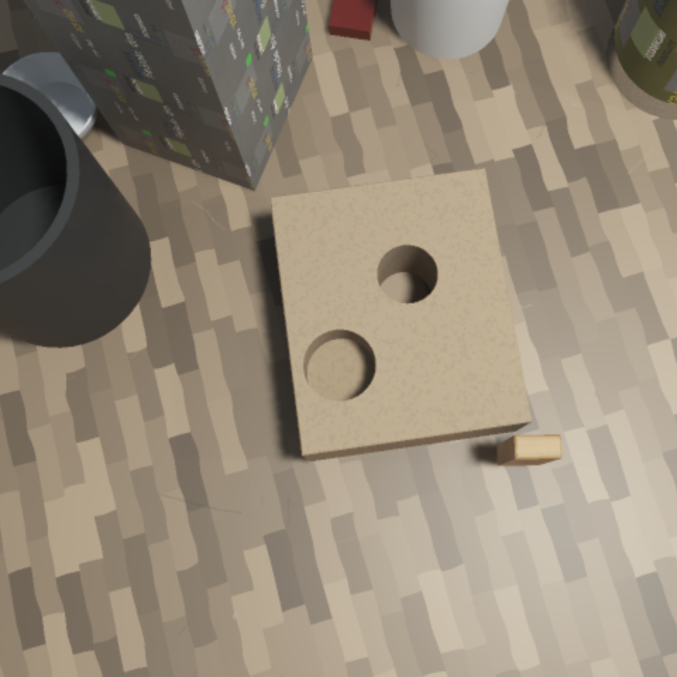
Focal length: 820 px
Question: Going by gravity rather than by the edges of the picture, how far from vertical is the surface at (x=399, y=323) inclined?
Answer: Approximately 90 degrees.

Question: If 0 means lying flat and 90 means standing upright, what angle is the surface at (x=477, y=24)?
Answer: Approximately 87 degrees.

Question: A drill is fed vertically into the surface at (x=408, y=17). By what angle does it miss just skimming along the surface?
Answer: Approximately 3 degrees.

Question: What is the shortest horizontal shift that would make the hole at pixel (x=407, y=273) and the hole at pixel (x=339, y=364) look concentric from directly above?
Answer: Approximately 0.050 meters.

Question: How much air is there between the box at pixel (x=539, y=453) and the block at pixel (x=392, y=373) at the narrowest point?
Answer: Approximately 0.005 meters.

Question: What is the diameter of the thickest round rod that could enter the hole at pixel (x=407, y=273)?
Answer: Approximately 0.027 meters.

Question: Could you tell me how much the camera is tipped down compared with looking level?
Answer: Approximately 78 degrees.

